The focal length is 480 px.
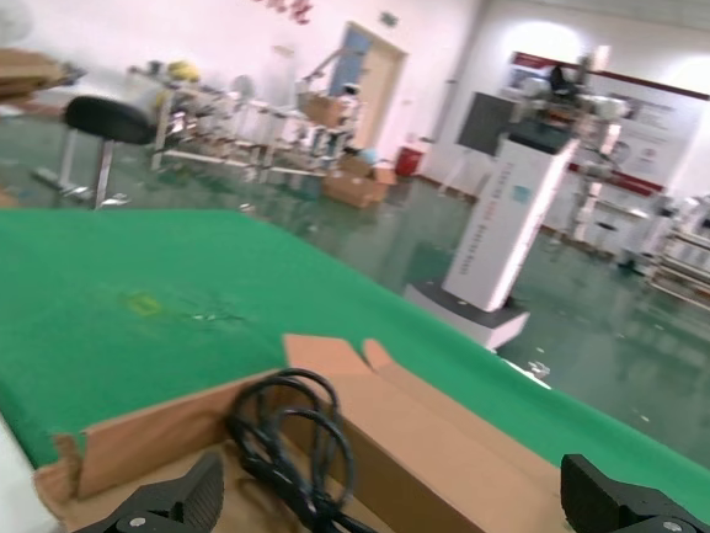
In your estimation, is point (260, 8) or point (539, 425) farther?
point (260, 8)

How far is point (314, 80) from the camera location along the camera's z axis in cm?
539.5

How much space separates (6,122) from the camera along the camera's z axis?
12.468 ft

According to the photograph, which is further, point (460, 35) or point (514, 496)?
point (460, 35)

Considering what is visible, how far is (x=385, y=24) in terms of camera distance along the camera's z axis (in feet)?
19.008

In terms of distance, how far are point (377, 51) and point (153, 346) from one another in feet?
19.927

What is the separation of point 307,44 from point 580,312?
3.825 metres

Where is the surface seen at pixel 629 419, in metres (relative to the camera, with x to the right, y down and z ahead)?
(1.442, 0.802, 2.510)

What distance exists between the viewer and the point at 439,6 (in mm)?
6273

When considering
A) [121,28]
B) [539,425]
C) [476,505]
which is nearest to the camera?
[476,505]

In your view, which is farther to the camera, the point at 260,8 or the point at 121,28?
the point at 260,8

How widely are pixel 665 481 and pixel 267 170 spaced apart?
4899 mm

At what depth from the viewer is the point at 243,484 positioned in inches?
14.16

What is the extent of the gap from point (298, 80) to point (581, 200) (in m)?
3.699

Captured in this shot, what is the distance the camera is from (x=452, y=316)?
230.3 cm

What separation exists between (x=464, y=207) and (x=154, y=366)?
19.351 ft

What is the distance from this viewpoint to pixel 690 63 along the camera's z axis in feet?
17.983

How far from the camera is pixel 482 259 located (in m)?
2.428

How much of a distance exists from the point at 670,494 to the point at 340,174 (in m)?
4.874

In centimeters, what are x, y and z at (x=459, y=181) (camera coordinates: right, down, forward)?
(145.9, -118.5, 673.0)

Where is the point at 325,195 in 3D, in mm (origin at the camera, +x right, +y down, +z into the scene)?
(-311, -749, 5072)

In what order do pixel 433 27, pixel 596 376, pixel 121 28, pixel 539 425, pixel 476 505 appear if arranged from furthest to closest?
pixel 433 27, pixel 121 28, pixel 596 376, pixel 539 425, pixel 476 505

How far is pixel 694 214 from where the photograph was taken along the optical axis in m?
5.376
